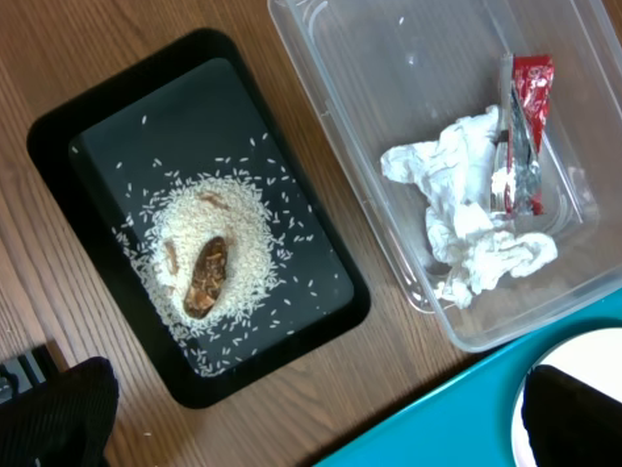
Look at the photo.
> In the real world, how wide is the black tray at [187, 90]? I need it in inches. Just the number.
7.5
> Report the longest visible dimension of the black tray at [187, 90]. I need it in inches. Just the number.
11.1
